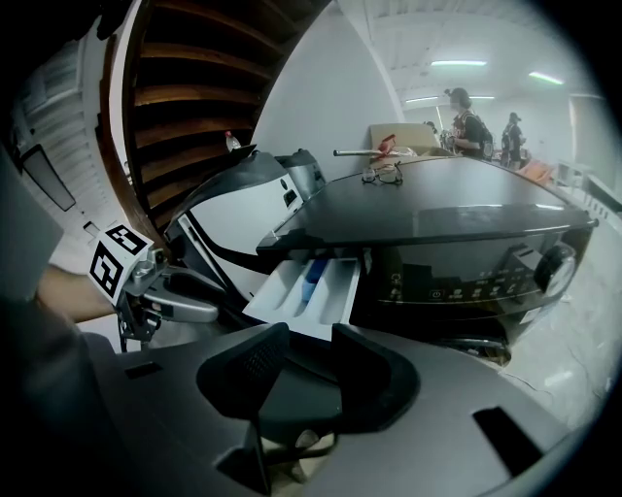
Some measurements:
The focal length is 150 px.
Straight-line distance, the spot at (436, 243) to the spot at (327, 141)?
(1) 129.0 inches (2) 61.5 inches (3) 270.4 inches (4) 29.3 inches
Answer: 2
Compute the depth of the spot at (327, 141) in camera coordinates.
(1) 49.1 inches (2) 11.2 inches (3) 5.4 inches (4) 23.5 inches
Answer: 1
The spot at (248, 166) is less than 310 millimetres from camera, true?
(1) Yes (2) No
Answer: 2
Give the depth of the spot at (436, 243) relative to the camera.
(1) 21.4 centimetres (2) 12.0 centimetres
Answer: 2
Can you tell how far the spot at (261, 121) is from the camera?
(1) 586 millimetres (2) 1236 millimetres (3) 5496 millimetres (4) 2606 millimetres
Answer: 2
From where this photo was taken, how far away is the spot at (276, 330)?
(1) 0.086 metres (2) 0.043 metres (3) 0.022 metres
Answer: 1
